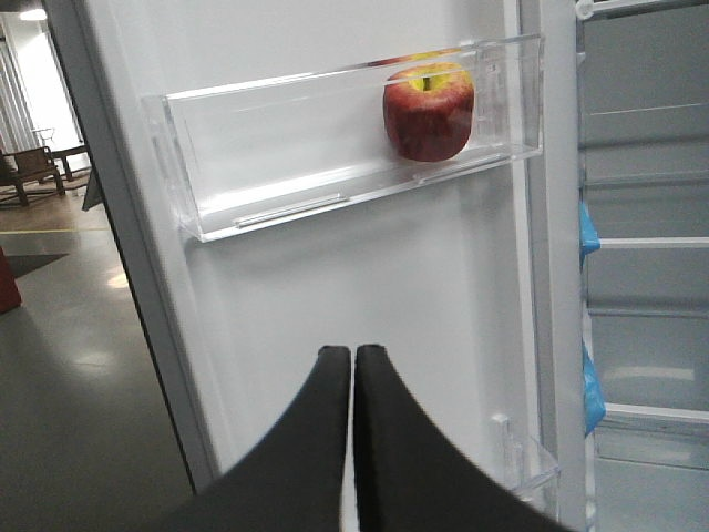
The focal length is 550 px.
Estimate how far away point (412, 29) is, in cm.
43.0
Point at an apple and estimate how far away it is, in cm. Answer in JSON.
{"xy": [427, 108], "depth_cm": 38.2}
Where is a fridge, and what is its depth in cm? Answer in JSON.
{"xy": [279, 235], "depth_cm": 42.1}
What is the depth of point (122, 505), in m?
1.698
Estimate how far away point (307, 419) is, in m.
0.086
